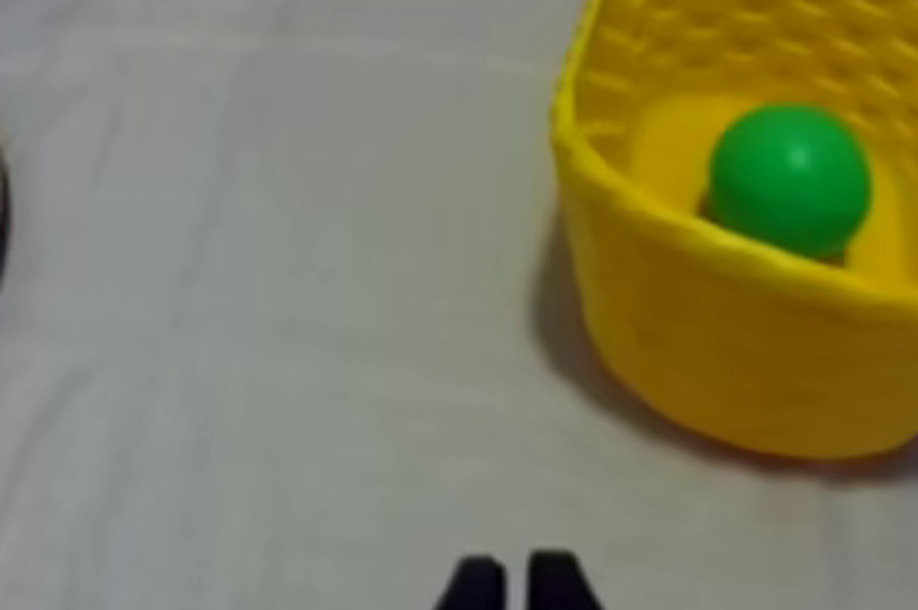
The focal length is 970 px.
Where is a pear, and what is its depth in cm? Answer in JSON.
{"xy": [785, 179], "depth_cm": 30.6}
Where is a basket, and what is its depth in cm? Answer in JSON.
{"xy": [785, 353], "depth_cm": 26.1}
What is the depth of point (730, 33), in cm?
40.1
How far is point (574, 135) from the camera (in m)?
0.25
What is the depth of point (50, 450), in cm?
28.3
